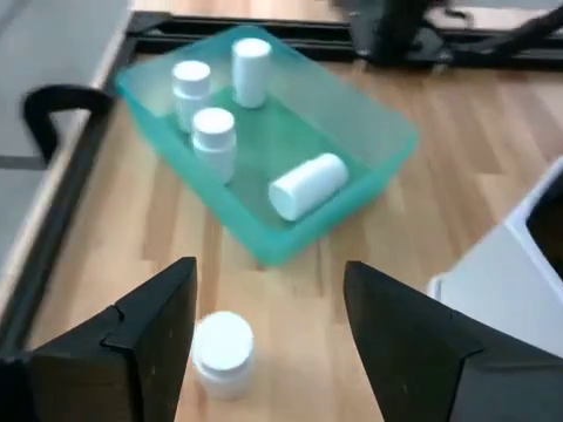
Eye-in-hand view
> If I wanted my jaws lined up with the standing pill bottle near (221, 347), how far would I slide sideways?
0.023 m left.
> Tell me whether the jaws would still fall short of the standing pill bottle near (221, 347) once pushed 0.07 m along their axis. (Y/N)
Y.
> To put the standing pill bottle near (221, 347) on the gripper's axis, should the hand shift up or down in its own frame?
Down.
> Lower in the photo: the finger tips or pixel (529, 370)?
Pixel (529, 370).
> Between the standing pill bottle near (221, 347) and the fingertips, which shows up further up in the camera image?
The fingertips.
